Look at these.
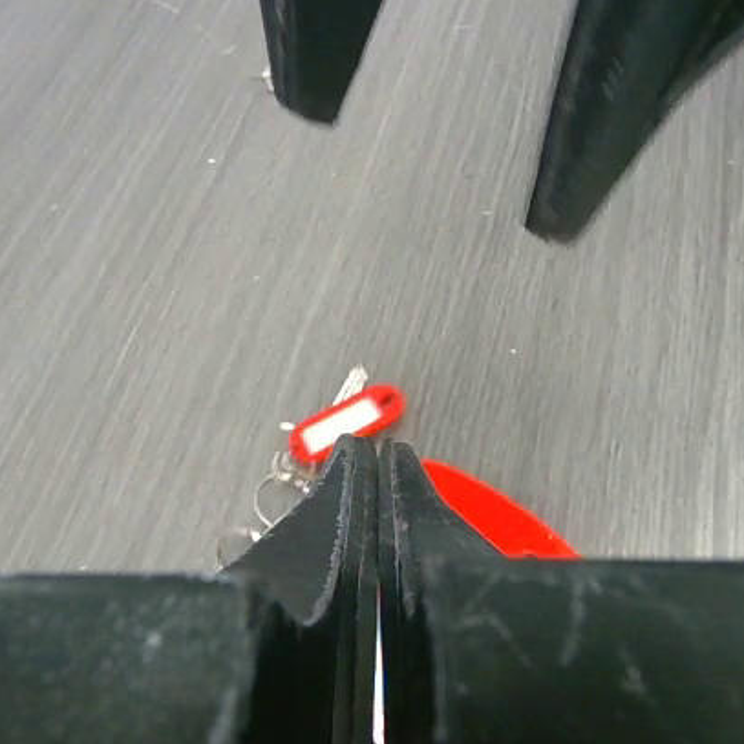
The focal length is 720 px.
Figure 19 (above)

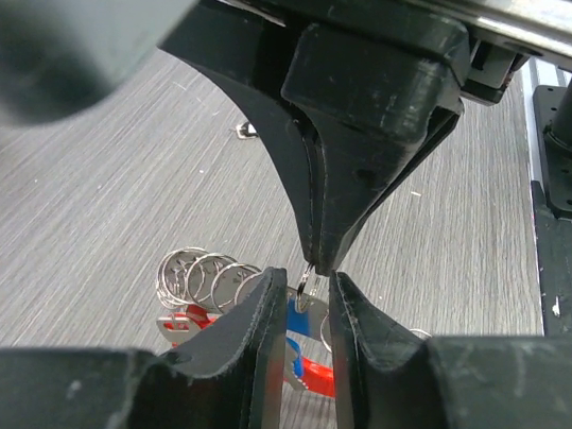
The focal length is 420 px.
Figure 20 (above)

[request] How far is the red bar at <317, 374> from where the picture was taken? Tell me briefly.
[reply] From the viewpoint of this photo, the red bar at <317, 374> is 21.3cm away.
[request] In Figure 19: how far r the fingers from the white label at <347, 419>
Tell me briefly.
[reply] The white label at <347, 419> lies roughly 13.2cm from the fingertips.
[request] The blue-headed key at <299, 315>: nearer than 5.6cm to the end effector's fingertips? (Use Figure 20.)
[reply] Yes
